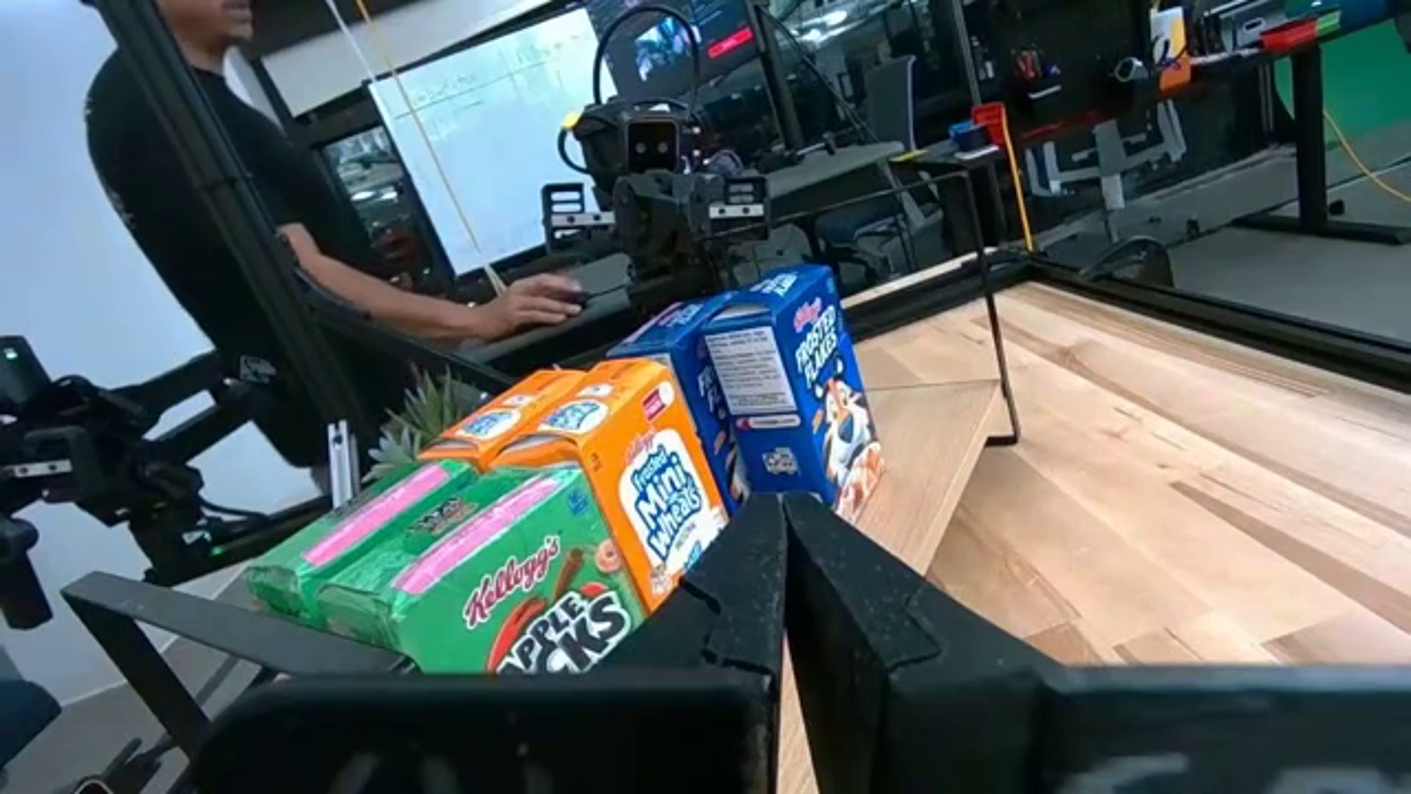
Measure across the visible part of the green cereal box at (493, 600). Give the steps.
Actual size ≈ 7.6 cm
Endpoints: (411, 656), (605, 525)
Apparent size = √((605 − 411)² + (656 − 525)²) = 234 px
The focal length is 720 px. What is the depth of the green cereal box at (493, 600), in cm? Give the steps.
Distance = focal length × actual size / apparent size = 720 × 7.6 / 234 = 23.4 cm
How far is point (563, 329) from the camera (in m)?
1.09
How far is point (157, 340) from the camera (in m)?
2.28
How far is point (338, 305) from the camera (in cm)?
72.0
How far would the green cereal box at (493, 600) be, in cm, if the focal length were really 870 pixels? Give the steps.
Distance = focal length × actual size / apparent size = 870 × 7.6 / 234 = 28.3 cm
